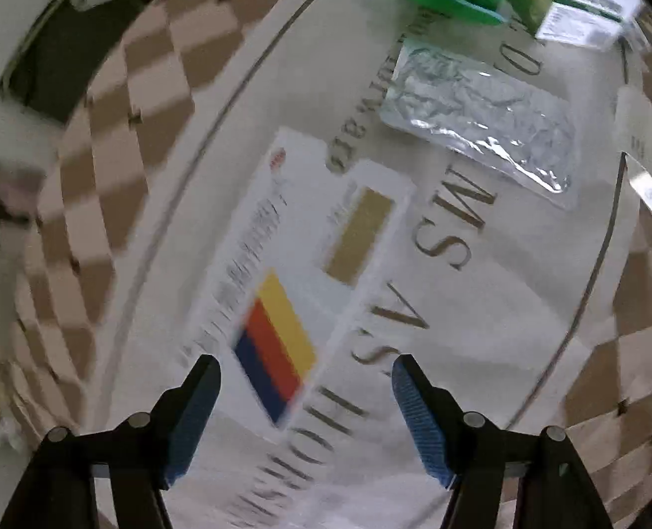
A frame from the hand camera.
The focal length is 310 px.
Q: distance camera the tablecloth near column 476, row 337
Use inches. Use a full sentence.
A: The estimated depth of the tablecloth near column 476, row 337 from the camera is 5.0 inches.
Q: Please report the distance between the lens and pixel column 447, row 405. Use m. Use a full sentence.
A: Pixel column 447, row 405 is at a depth of 0.073 metres.
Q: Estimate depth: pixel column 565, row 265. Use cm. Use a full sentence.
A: The range from the camera to pixel column 565, row 265 is 11.6 centimetres.
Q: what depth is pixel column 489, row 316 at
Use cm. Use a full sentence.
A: The range from the camera to pixel column 489, row 316 is 12.6 centimetres.
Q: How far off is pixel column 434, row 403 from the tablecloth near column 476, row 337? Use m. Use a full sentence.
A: A string stretched from the tablecloth near column 476, row 337 to pixel column 434, row 403 would measure 0.065 metres.
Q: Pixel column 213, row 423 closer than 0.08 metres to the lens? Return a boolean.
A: False
